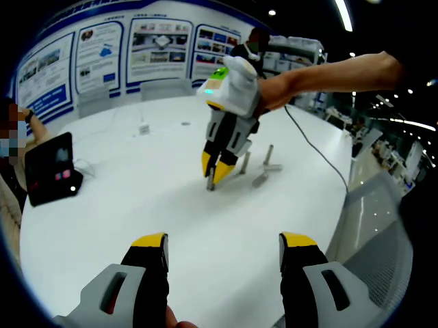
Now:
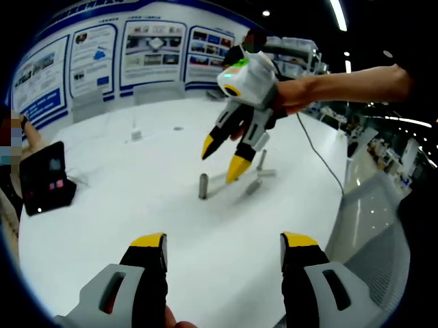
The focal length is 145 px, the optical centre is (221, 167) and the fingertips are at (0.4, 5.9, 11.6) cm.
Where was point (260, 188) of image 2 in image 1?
[265, 183]
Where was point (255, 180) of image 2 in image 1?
[262, 174]
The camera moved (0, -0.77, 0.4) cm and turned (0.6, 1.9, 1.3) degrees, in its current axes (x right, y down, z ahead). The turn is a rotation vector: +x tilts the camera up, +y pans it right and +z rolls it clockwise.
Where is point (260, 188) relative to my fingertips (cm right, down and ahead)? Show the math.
Same point in image 1: (265, 183)
Lens distortion: small
With the camera's turn undone = (265, 183) rotated by (-0.6, -1.9, -1.3) degrees = (260, 183)
Shift in y = 183 - 188 = -5 px, too small to triangulate
Depth by eye: about 32.1 cm
Right of the camera: about 8.9 cm
Down from the camera: about 4.9 cm
Offset = (right, down, depth) - fingertips = (8.9, 4.9, 32.1) - (0.4, 5.9, 11.6) = (8.5, -1.0, 20.5) cm
Would closing now pinch that exact spot? no
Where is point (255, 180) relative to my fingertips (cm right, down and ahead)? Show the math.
Same point in image 1: (262, 174)
Lens distortion: small
With the camera's turn undone = (262, 174) rotated by (-0.6, -1.9, -1.3) degrees = (257, 175)
Shift in y = 175 - 180 = -5 px, too small to triangulate
Depth by eye: about 33.1 cm
Right of the camera: about 7.9 cm
Down from the camera: about 3.1 cm
Offset = (right, down, depth) - fingertips = (7.9, 3.1, 33.1) - (0.4, 5.9, 11.6) = (7.5, -2.8, 21.5) cm
Would closing now pinch that exact spot? no
